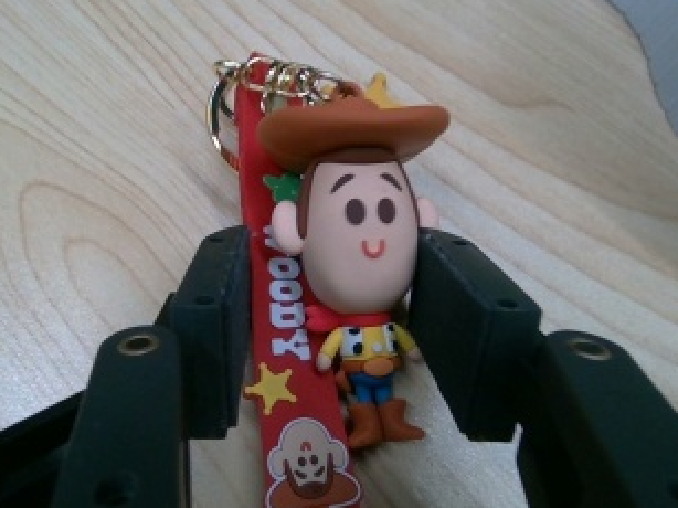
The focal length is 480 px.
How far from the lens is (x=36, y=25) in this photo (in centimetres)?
14.0

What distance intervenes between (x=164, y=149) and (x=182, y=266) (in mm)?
35

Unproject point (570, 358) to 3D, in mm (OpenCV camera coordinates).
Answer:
(30, 14, 66)

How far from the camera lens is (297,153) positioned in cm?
9.0

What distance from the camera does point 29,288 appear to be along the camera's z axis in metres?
0.11

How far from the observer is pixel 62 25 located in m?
0.14

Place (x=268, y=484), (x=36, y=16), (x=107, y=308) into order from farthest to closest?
1. (x=36, y=16)
2. (x=107, y=308)
3. (x=268, y=484)

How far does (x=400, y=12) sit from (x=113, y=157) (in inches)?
3.97

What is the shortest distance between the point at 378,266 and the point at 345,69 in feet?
0.27

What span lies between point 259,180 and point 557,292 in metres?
0.07

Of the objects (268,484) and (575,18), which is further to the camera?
(575,18)

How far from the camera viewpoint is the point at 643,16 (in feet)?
0.51

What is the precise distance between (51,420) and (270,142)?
5.8cm

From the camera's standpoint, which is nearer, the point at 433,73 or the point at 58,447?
the point at 58,447

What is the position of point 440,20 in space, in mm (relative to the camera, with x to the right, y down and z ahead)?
(32, -74, 156)

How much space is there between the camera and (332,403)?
0.280ft

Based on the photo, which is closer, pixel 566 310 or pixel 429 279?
pixel 429 279

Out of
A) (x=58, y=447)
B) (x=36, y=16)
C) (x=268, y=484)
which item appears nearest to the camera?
(x=58, y=447)

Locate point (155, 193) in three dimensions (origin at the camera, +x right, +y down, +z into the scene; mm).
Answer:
(-47, -16, 119)

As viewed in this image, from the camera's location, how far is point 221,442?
97 millimetres

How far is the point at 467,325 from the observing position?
0.248ft

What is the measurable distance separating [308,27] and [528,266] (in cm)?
9.7

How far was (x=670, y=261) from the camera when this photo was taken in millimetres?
125
